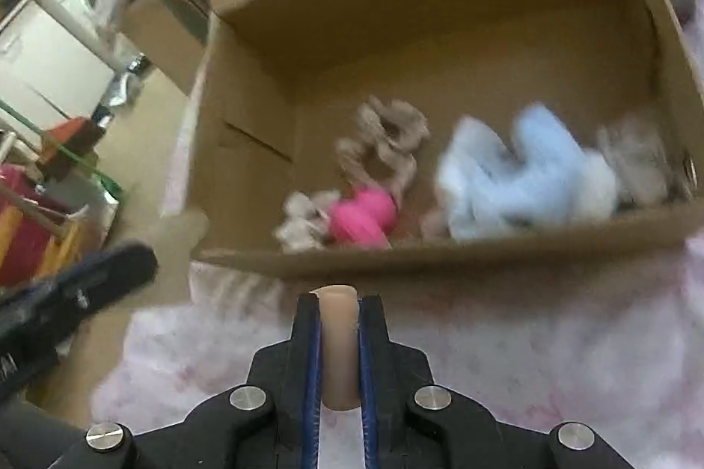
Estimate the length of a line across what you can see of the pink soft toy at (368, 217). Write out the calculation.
True size ≈ 4.4 cm
Edge pixels: (328, 217), (396, 217)
Size in pixels = 396 - 328 = 68 px
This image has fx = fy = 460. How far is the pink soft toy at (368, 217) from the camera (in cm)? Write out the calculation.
Depth = focal length × true size / size in pixels = 460 × 4.4 / 68 = 29.8 cm
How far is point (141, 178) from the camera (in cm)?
167.9
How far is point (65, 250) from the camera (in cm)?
137.3
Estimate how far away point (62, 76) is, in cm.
230.5
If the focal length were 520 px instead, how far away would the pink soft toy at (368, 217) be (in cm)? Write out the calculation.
Depth = focal length × true size / size in pixels = 520 × 4.4 / 68 = 33.6 cm
